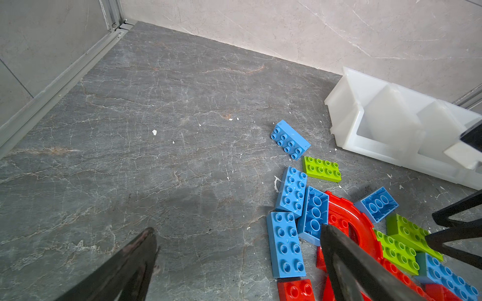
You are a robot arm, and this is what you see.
Prompt: If you subtract the horizontal image position of the lime green studded plastic brick near <402, 229> from that of the blue brick near <285, 249>, measured from the left edge, is the result positive? Answer in JSON.
Response: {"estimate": "no"}

Prompt: Suppose the lime green studded plastic brick near <402, 229> and the blue brick near <285, 249> switched positions. On which side of the lime green studded plastic brick near <402, 229> would the blue brick near <285, 249> then be, right or left? Answer in JSON.
Response: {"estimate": "right"}

